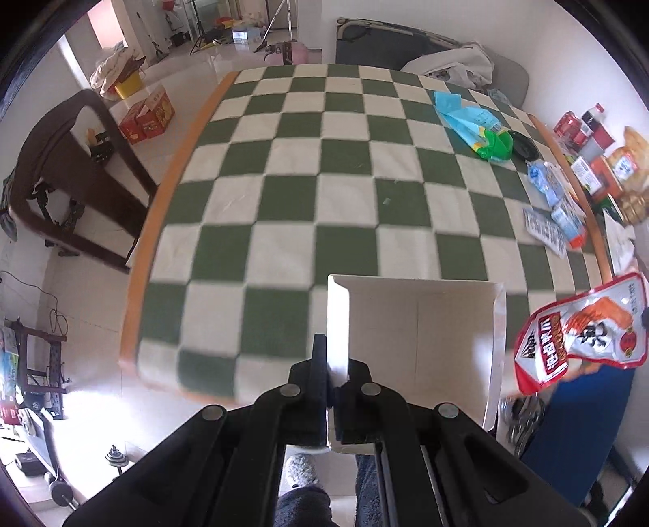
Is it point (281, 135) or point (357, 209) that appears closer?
point (357, 209)

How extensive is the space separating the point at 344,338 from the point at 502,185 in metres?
0.405

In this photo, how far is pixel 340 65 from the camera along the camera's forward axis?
1.436ft

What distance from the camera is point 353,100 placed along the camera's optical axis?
1.240 feet

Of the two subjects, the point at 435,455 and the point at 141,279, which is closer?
the point at 435,455

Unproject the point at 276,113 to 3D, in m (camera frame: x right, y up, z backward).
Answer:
(-0.088, 0.281, -0.360)

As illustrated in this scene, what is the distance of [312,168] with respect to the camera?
0.315 meters

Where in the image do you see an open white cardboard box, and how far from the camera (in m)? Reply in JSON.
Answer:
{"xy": [422, 341], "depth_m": 0.128}

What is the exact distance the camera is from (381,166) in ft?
1.049

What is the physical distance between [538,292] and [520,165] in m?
0.271

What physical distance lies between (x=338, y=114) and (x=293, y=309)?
333 mm

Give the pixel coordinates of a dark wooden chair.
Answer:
(69,162)

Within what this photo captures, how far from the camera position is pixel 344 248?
277 millimetres

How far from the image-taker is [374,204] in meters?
0.297

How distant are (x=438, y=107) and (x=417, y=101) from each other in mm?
45

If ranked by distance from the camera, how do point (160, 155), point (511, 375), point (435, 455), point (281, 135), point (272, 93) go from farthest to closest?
point (160, 155), point (272, 93), point (281, 135), point (511, 375), point (435, 455)

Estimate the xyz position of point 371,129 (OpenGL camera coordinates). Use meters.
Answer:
(0.071, 0.235, -0.347)

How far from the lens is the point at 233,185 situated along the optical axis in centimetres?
30.5

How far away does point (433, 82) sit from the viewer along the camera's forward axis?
0.432 metres
